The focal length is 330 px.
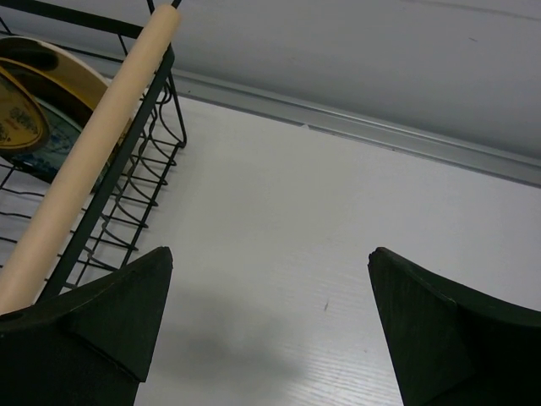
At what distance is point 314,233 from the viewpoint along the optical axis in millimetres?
380

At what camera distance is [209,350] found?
0.326 meters

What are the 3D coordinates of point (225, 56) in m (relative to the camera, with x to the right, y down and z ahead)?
(-0.072, -0.211, 0.463)

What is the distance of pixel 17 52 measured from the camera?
281 millimetres

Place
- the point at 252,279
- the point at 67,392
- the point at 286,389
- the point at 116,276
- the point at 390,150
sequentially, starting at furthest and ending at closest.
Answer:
the point at 390,150, the point at 252,279, the point at 286,389, the point at 116,276, the point at 67,392

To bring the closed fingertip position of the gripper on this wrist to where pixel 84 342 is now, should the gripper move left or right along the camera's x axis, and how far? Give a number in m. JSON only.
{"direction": "left", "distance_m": 0.044}

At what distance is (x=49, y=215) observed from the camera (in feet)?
0.565

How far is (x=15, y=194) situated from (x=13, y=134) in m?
0.152

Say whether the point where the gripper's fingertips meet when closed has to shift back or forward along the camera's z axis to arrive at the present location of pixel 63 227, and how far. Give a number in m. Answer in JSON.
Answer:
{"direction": "forward", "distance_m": 0.025}

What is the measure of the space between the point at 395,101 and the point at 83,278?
1.448 feet

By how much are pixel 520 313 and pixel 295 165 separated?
0.350 metres

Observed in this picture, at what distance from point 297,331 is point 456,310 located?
10.89 inches

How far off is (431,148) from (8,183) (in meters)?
0.534

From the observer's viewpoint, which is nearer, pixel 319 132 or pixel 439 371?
pixel 439 371

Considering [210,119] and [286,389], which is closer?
[286,389]

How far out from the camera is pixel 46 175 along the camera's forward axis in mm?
379

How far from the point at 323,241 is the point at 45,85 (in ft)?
0.996

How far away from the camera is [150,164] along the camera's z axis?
40.3cm

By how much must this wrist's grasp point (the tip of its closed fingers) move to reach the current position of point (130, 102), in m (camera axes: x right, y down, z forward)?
(-0.090, -0.088, 0.061)

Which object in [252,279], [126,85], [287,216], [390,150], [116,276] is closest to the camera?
[116,276]

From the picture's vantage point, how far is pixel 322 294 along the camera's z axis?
13.88 inches

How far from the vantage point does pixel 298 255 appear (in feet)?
1.209

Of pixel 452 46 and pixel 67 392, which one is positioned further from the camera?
pixel 452 46

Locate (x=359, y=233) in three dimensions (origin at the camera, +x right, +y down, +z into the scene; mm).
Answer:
(95, 31, 382)

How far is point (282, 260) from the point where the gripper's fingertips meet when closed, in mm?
220

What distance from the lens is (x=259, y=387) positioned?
0.315 meters

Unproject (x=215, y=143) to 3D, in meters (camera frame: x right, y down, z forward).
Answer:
(-0.077, -0.081, 0.423)
